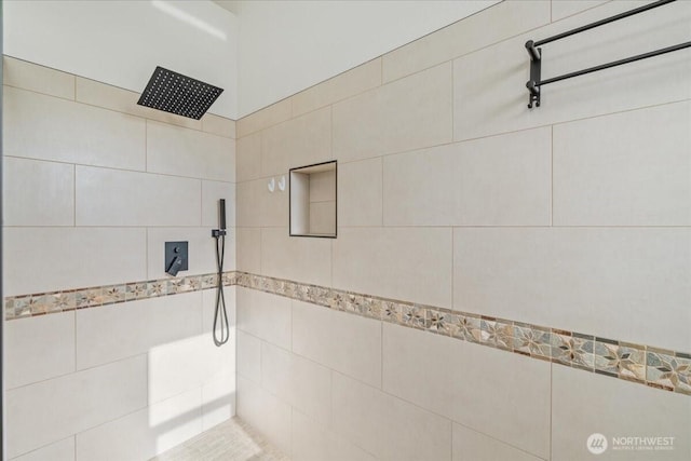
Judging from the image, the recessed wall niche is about 0.33 m long.
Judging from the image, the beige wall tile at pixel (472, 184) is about 0.54 m long.
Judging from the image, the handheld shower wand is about 0.78 m long.
